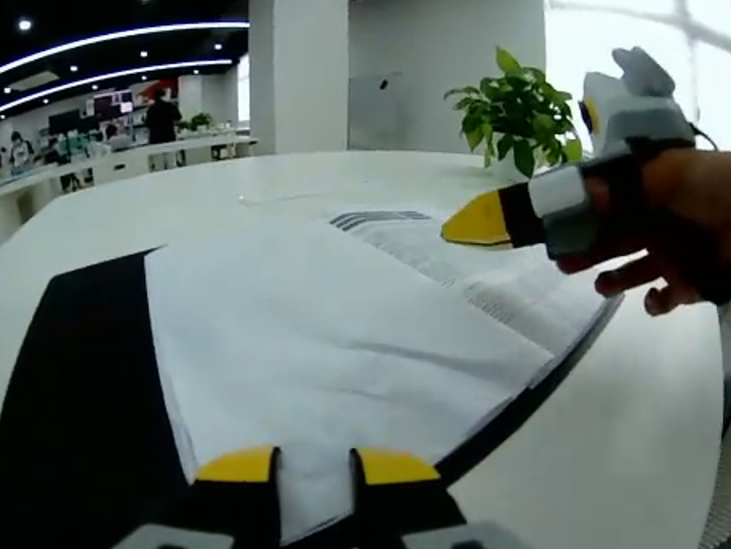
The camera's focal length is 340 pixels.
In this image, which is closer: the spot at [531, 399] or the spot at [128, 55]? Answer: The spot at [531, 399], it seems.
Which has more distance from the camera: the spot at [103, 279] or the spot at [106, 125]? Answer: The spot at [106, 125] is the farther one.
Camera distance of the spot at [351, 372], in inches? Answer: Looks like 6.2 inches.
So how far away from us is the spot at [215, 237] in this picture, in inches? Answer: The spot at [215, 237] sits about 12.5 inches away.
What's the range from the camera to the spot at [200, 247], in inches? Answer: That's 11.6 inches.
